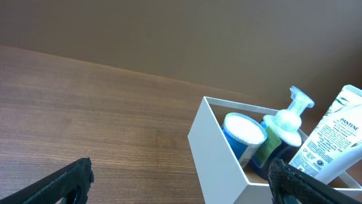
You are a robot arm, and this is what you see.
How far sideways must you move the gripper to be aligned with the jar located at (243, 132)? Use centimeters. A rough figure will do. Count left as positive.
-11
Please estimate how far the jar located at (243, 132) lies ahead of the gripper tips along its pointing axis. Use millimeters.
197
